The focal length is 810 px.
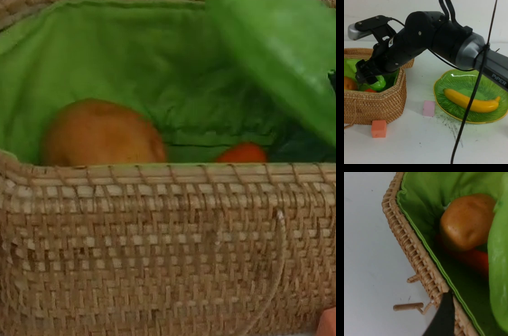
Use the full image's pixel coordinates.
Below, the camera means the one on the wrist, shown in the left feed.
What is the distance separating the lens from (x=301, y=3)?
1.334 ft

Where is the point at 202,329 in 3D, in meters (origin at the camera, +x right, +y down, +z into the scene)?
(0.018, 0.083, 0.418)

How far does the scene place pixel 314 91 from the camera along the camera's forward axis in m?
0.396

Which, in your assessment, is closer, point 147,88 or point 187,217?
point 187,217

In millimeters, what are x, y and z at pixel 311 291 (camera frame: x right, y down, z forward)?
(73, 64, 413)

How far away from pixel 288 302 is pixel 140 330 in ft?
0.253

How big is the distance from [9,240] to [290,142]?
18.9 cm

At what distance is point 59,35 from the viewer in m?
0.465

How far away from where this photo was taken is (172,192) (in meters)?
0.365

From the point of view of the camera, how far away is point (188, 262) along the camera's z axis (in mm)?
378

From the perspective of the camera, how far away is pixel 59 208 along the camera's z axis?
1.164 feet

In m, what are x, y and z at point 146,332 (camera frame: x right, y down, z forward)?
(-0.011, 0.083, 0.411)

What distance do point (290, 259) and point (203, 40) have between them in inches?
6.13

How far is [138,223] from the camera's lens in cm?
36.3

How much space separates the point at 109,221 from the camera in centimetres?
36.0

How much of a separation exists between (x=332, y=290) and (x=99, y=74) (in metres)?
0.184

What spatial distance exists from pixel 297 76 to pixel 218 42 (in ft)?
0.324

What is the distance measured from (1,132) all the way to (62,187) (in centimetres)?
11.2

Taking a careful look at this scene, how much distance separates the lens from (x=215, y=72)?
0.496m
